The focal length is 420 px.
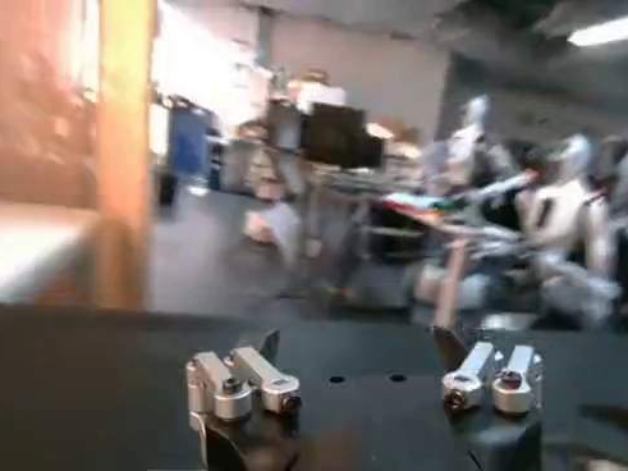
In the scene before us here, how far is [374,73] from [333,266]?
18.204ft

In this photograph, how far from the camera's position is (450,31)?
6.967 meters

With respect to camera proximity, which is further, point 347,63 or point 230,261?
point 347,63

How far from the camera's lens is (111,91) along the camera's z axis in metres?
1.141

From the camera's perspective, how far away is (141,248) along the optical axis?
3.417ft

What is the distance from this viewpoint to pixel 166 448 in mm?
368

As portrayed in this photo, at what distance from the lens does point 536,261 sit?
1.708m

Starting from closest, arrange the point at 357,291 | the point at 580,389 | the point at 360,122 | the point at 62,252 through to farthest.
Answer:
the point at 580,389 → the point at 62,252 → the point at 360,122 → the point at 357,291

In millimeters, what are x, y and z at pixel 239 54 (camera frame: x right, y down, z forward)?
(-1230, -3026, 7174)

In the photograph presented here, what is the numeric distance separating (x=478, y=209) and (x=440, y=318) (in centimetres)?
128.5

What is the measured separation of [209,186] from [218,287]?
423.9 cm

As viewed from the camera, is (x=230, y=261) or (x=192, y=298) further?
(x=230, y=261)

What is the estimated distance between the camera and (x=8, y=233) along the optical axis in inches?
34.01

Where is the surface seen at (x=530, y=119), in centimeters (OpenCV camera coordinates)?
(396.3, -212.3, 748.1)

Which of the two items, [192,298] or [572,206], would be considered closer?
[572,206]

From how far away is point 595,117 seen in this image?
7.001m

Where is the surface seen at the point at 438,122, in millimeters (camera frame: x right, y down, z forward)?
(2381, -2168, 7962)

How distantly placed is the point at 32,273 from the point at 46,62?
800 millimetres

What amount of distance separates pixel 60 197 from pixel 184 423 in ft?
3.845

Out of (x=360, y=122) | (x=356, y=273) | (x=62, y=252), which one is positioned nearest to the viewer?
(x=62, y=252)

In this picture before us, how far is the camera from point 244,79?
290.43 inches

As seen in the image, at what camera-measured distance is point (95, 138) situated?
1.326m

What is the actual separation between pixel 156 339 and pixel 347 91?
24.335ft
